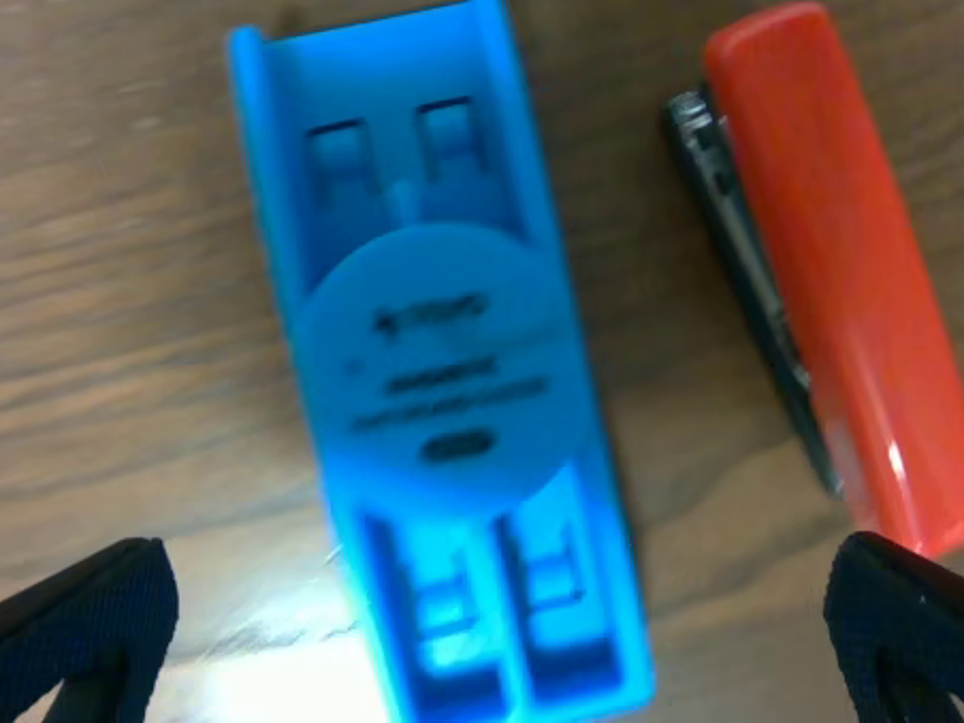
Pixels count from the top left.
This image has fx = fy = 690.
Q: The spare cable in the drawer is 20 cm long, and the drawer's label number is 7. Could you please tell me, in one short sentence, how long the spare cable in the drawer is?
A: The spare cable in the drawer is 20 cm long.
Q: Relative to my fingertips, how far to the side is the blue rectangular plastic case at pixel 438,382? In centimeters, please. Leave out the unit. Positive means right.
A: -1.0
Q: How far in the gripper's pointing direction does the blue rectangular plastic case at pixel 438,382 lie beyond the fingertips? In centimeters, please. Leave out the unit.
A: 3.6
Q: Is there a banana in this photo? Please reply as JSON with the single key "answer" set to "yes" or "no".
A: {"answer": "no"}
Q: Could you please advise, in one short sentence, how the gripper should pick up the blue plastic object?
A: Close the jaws gently across its narrow width, gripping the two long sides.
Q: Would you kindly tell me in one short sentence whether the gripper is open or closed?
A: The gripper is open.
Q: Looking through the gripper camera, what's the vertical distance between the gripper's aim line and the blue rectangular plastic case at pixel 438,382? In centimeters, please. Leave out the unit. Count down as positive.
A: -1.3
